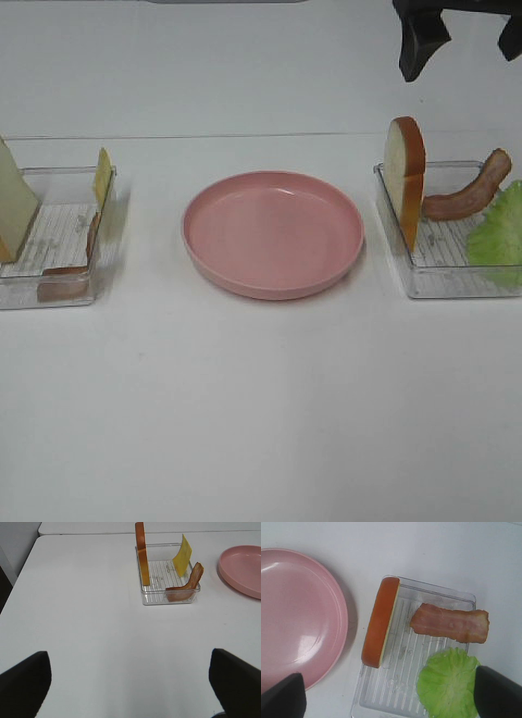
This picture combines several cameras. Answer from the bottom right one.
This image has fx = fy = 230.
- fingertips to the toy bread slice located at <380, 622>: 0.106 m
